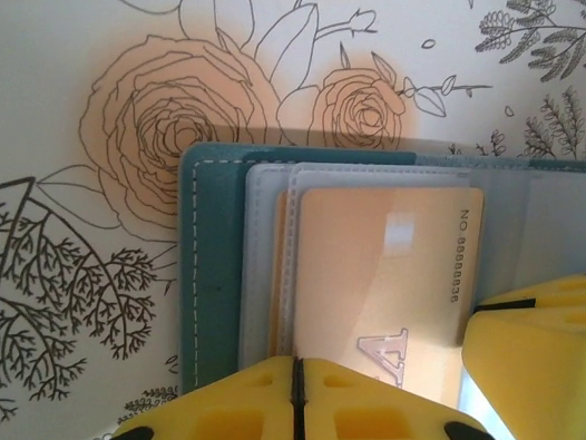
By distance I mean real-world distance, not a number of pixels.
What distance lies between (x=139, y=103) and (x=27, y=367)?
55mm

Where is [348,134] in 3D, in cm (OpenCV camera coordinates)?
(1.3, -2.0, 10.4)

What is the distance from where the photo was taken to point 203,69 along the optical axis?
86 mm

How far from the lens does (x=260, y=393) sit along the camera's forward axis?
0.074 metres

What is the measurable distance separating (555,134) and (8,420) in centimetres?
16.3

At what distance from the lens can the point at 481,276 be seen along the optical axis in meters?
0.122

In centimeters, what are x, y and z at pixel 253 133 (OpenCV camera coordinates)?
(-0.8, -1.9, 9.3)

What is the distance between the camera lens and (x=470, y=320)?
11.5 cm

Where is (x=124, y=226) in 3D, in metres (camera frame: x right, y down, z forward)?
(-0.033, 0.001, 0.085)

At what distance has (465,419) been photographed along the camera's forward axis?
0.064 meters

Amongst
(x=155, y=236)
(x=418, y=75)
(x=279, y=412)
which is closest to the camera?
(x=279, y=412)

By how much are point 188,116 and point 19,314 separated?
49 mm

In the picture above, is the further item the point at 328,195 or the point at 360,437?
the point at 328,195

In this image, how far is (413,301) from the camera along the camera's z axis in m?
0.108

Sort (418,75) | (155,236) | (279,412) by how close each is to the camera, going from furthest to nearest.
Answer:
(418,75) → (155,236) → (279,412)

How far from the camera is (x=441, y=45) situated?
0.111 metres

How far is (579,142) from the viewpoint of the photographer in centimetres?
14.4

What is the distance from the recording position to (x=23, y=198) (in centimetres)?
7.6

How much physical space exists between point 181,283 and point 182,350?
15 mm

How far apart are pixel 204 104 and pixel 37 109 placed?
3.0 cm

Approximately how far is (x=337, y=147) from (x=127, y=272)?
54 mm

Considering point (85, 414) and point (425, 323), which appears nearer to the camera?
point (85, 414)

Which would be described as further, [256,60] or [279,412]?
[256,60]
